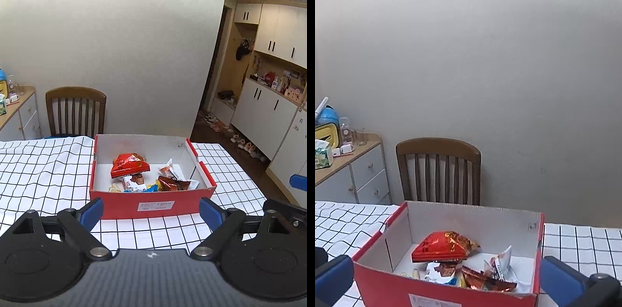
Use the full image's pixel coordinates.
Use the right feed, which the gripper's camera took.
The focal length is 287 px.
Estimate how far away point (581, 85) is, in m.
1.04
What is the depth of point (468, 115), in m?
1.23
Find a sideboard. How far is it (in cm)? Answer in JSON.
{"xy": [338, 175], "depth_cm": 104.6}
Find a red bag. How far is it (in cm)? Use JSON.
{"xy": [444, 247], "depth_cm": 49.8}
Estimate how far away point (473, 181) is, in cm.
121.4
